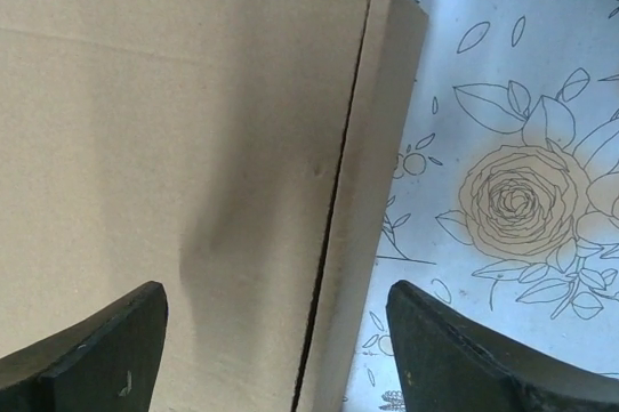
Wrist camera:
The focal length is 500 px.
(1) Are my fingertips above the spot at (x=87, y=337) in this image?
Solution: Yes
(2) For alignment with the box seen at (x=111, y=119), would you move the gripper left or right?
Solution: Left
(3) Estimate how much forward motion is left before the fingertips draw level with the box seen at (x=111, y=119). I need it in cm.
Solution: Approximately 3.9 centimetres
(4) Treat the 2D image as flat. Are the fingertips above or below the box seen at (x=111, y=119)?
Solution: Below
